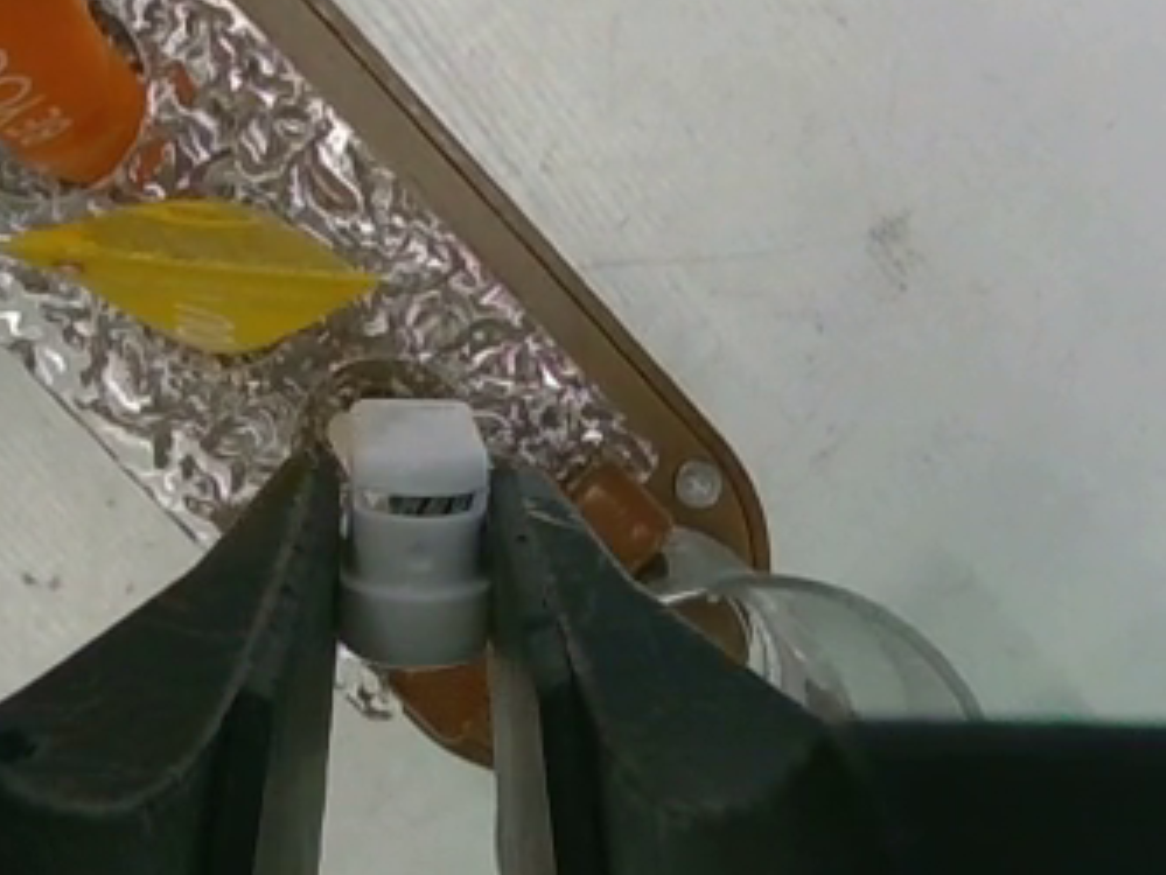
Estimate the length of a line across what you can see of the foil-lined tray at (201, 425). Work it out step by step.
Real size ≈ 7.3 cm
Edge pixels: (62, 400), (347, 127)
Size in pixels = sqrt((347 - 62)^2 + (400 - 127)^2) = 395 px
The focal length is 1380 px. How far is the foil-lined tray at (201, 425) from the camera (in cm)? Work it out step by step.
Depth = focal length * real size / size in pixels = 1380 * 7.3 / 395 = 25.5 cm
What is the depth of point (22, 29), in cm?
19.5
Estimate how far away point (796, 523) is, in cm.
35.9
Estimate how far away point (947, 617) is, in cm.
36.2
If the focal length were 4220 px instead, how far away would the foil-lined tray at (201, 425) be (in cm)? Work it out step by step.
Depth = focal length * real size / size in pixels = 4220 * 7.3 / 395 = 78.0 cm
